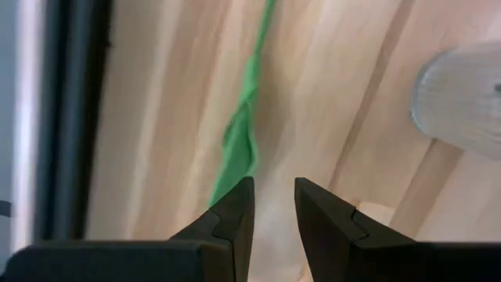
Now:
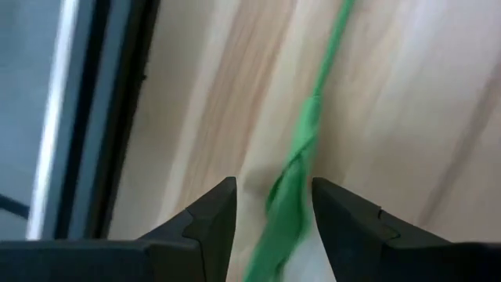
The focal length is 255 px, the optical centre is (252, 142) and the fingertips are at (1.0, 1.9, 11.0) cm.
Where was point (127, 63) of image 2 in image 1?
[96, 27]
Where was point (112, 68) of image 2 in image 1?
[83, 32]
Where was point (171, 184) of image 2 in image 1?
[144, 136]
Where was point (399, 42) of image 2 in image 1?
[320, 8]
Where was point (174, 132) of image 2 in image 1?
[142, 92]
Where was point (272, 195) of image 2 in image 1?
[227, 136]
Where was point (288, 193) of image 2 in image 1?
[239, 133]
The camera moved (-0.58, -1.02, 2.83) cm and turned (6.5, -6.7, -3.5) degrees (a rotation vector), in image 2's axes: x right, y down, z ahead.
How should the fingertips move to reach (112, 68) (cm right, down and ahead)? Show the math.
Same point in image 1: (83, 32)
Lens distortion: small
Corrected for the turn = (83, 32) rotated by (-6.5, 6.7, 3.5) degrees = (134, 62)
Parallax in x = 134 - 112 = 22 px
Pixels from centre = 134 - 252 = -118 px
Depth = (focal length * move right - pixels from centre * move ahead) / parallax = (255 * (-0.58) - (-118) * 2.83) / 22 = (-147.9 - (-333.94)) / 22 = 186.04 / 22 = 8.5 cm
Right of the camera = (x - centre x) * depth / focal length = (112 - 252) * 8.5 / 255 = -4.7 cm
Down from the camera = (y - centre y) * depth / focal length = (68 - 142) * 8.5 / 255 = -2.5 cm
From the fingertips = (right, down, depth) - fingertips = (-4.7, -2.5, 8.5) - (1.0, 1.9, 11.0) = (-5.7, -4.4, -2.5) cm
Between the fingers? no
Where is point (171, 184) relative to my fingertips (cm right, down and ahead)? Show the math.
Same point in image 1: (144, 136)
Lens distortion: small
Corrected for the turn = (144, 136) rotated by (-6.5, 6.7, 3.5) degrees = (177, 159)
Parallax in y = 159 - 184 = -25 px
Pixels from centre = 159 - 142 = 17 px
Depth = (focal length * move down - pixels from centre * move ahead) / parallax = (255 * (-1.02) - 17 * 2.83) / (-25) = (-260.1 - 48.11) / (-25) = -308.21 / (-25) = 12.3 cm
Right of the camera = (x - centre x) * depth / focal length = (171 - 252) * 12.3 / 255 = -3.9 cm
Down from the camera = (y - centre y) * depth / focal length = (184 - 142) * 12.3 / 255 = 2.0 cm
From the fingertips = (right, down, depth) - fingertips = (-3.9, 2.0, 12.3) - (1.0, 1.9, 11.0) = (-4.9, 0.1, 1.3) cm
Between the fingers? maybe
